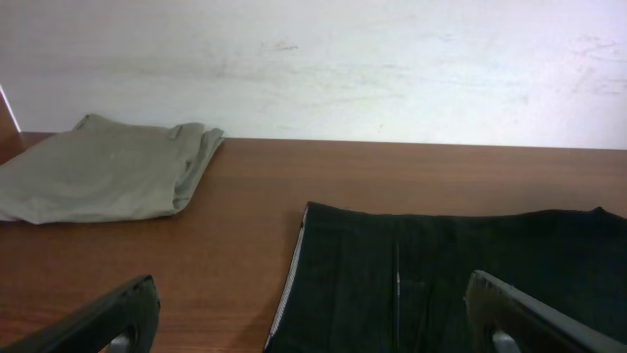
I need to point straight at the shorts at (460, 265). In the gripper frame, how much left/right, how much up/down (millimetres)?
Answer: 159 to the right, 165 down
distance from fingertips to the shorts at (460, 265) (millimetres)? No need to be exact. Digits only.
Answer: 302
